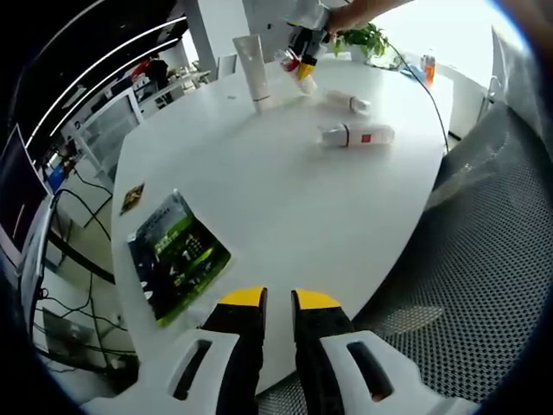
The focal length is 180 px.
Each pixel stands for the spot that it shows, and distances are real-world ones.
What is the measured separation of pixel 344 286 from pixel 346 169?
146mm

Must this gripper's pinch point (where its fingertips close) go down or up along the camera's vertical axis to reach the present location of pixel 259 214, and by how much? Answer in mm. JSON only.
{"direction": "up", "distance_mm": 42}

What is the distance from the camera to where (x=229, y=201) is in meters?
0.217

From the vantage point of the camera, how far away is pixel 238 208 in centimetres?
20.8

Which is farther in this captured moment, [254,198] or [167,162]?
[167,162]

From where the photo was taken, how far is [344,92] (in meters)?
0.408

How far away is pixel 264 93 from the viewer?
341 millimetres

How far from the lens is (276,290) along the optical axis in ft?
0.480

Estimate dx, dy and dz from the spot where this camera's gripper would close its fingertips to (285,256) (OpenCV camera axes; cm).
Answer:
(0.8, -0.5, 4.0)

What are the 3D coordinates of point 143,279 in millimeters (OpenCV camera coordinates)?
(-166, 88, 164)

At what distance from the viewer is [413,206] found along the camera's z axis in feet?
0.559

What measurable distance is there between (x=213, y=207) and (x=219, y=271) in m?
0.084

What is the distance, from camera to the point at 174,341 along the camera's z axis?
0.121m

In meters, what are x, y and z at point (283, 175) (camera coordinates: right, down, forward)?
(0.005, -0.040, 0.230)

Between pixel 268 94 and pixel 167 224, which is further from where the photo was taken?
pixel 268 94

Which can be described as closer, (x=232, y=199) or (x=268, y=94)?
(x=232, y=199)

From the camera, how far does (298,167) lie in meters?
0.236

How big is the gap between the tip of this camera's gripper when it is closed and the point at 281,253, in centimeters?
4.4

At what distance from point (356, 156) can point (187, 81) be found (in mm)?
2514

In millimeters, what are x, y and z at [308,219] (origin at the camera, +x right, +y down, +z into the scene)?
(28, 12, 185)

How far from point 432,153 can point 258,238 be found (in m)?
0.305

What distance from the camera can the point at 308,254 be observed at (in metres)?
0.162

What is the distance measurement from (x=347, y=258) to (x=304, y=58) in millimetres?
363

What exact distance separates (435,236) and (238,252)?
21.3 cm

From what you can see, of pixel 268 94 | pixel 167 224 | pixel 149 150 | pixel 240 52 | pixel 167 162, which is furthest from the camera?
pixel 149 150

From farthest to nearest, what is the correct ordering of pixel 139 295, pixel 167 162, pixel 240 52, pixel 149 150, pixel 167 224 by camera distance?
pixel 149 150
pixel 167 162
pixel 240 52
pixel 167 224
pixel 139 295

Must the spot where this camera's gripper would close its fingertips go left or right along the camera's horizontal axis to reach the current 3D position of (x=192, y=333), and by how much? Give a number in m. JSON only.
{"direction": "left", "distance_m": 0.035}
